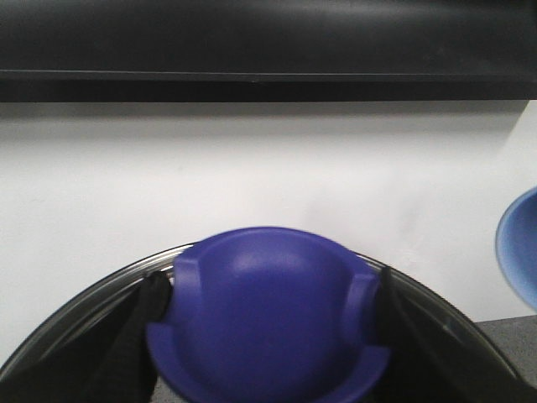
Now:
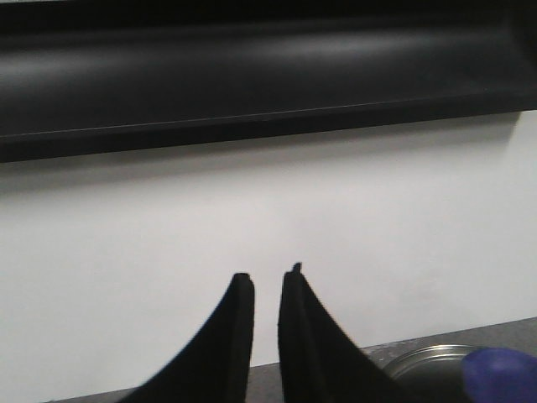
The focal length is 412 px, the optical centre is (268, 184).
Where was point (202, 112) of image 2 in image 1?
[185, 64]
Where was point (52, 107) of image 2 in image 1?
[5, 39]
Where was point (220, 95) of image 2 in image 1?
[207, 47]
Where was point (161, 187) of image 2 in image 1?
[132, 149]
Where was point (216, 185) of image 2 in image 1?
[194, 152]
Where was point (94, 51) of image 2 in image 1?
out of view
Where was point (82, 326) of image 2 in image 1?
[32, 296]
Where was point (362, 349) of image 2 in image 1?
hidden
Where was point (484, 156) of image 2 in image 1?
[484, 147]
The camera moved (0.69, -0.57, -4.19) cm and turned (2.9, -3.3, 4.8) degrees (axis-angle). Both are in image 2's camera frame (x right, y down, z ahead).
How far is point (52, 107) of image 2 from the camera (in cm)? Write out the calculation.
Same point in image 1: (5, 39)
Lens distortion: small
Corrected for the turn = (5, 39) rotated by (-2.9, 3.3, -4.8) degrees = (31, 87)
Disparity in x = 31 - 52 = -21 px
Pixels from centre = 31 - 268 = -237 px
Depth = (focal length * move right - pixels from centre * move ahead) / disparity = (412 * 0.69 - (-237) * (-4.19)) / (-21) = (284.28 - 993.03) / (-21) = -708.75 / (-21) = 33.8 cm
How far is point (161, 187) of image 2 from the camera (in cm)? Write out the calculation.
Same point in image 1: (132, 149)
Lens distortion: small
Corrected for the turn = (132, 149) rotated by (-2.9, 3.3, -4.8) degrees = (157, 181)
Disparity in y = 181 - 187 = -6 px, too small to triangulate
Estimated depth ~ 42.9 cm
